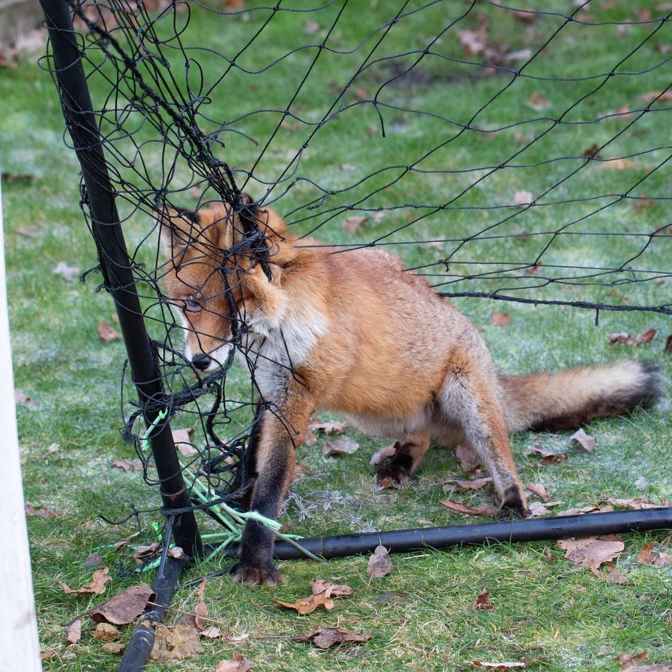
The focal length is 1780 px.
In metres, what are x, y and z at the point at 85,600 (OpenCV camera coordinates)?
(-0.92, 0.97, 6.55)

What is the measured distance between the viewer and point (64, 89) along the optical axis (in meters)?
5.28

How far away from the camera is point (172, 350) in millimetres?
6269

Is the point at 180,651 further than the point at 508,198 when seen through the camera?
No

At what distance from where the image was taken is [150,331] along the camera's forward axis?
36.4ft

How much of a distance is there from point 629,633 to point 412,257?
7.15m

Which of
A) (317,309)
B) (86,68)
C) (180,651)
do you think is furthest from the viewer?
(86,68)

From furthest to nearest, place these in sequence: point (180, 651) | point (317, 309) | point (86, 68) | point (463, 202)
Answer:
point (86, 68)
point (463, 202)
point (317, 309)
point (180, 651)

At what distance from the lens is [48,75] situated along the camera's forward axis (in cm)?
1881

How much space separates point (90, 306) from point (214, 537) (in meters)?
4.92

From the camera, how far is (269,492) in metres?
7.13

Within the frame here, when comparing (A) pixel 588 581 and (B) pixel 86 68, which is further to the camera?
(B) pixel 86 68

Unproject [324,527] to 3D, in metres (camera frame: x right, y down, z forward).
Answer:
(-0.05, 0.83, 7.71)

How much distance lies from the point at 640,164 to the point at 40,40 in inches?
283

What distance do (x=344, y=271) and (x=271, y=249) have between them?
1.09 meters

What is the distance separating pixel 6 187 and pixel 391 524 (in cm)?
848

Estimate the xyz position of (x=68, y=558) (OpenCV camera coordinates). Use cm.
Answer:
(-106, 88, 707)

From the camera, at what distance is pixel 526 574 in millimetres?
6680

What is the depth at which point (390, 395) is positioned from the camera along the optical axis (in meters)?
7.96

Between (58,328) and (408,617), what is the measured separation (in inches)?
224

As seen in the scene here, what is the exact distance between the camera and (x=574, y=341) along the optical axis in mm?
10648

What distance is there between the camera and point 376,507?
806 cm

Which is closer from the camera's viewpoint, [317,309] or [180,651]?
[180,651]
